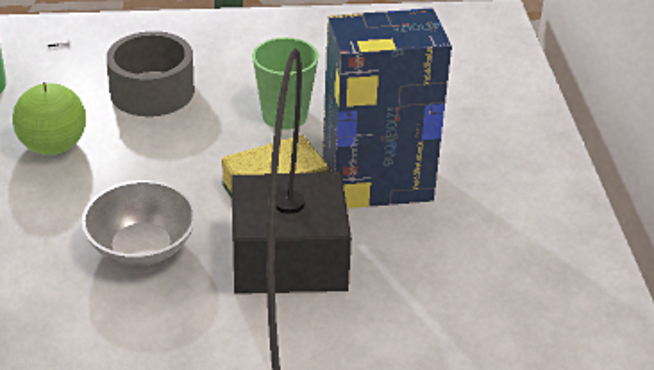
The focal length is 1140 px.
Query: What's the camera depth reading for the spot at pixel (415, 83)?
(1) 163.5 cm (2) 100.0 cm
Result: (2) 100.0 cm
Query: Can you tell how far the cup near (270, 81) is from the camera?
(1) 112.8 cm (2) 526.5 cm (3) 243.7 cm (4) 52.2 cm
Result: (1) 112.8 cm
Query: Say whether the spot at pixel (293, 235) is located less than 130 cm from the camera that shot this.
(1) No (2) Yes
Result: (2) Yes
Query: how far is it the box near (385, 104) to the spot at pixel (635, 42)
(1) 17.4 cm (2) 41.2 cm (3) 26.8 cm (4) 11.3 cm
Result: (3) 26.8 cm
